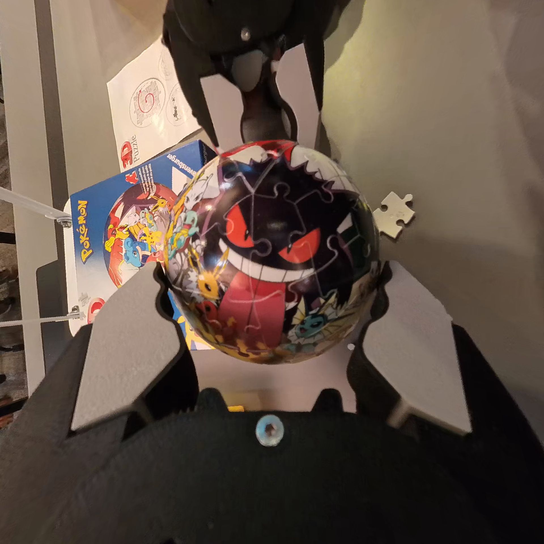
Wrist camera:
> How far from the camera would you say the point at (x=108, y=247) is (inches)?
Roughly 9.8 in.
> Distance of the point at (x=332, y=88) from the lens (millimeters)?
Roughly 210 mm.
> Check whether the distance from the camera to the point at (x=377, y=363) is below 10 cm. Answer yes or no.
Yes.
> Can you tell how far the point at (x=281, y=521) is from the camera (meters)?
Roughly 0.038 m.
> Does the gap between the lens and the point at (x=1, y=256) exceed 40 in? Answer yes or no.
Yes.
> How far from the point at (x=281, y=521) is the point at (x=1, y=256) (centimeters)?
Roughly 292.5 cm.
